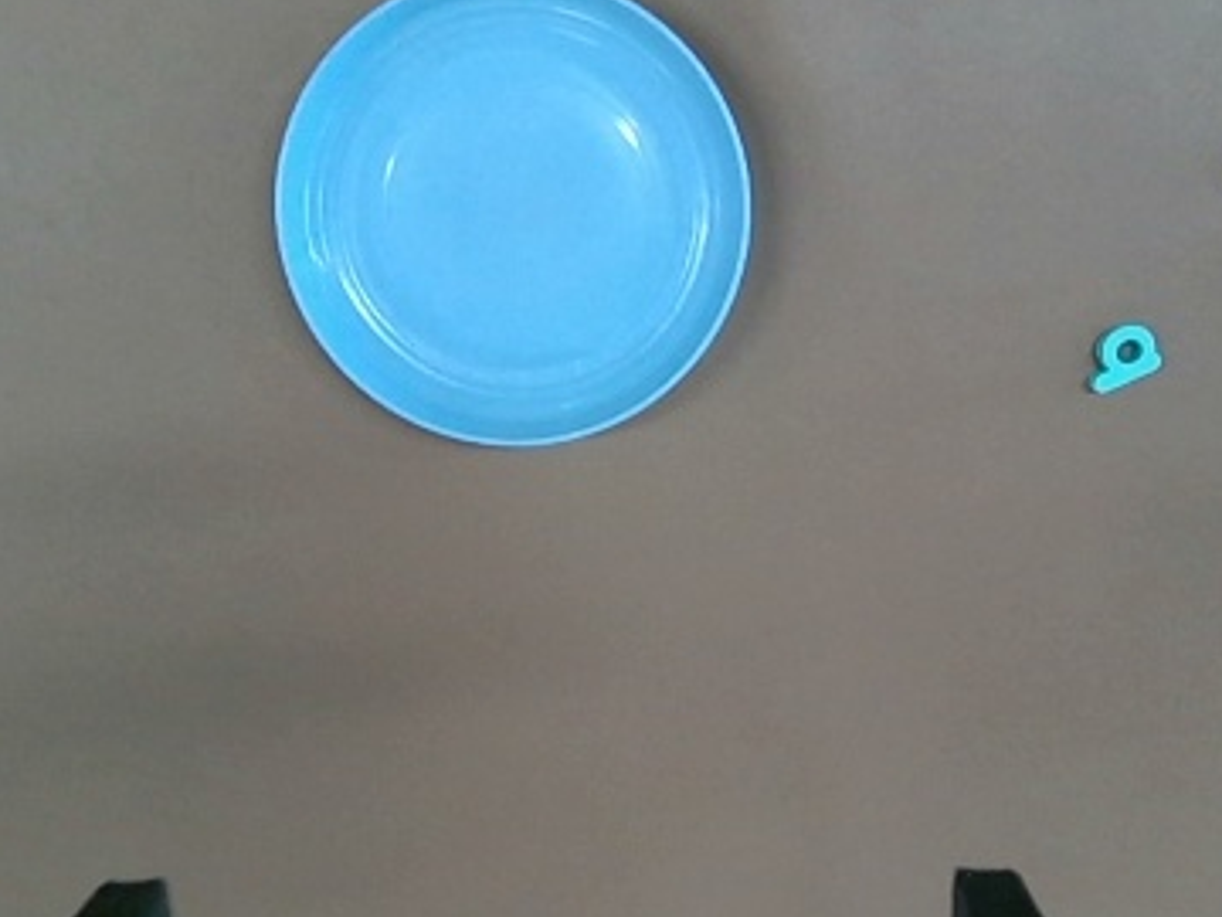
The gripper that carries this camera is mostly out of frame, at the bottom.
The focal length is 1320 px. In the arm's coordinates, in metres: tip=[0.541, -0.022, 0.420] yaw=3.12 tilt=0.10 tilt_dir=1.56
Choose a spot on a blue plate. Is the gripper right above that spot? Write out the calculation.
Blue plate: pixel (514, 208)
Spot straight below the gripper: (626, 365)
Offset right in the picture: about -0.046 m
Offset up in the picture: about 0.068 m
Picture right, in the arm's axes = (cos(yaw), sin(yaw)) = (cos(3.12), sin(3.12)) = (-1.000, 0.022)
Picture up, in the arm's axes = (-sin(yaw), cos(yaw)) = (-0.022, -1.000)
Move = offset right * picture right + offset up * picture up = -0.046 * (-1.000, 0.022) + 0.068 * (-0.022, -1.000) = (0.045, -0.069) m
Target = tip + move = (0.541, -0.022) + (0.045, -0.069) = (0.586, -0.091) m
Distance to move = sqrt(0.045^2 + (-0.069)^2) = 0.082 m
Lined up (within 0.02 m)? 0.082 >= 0.02, so no
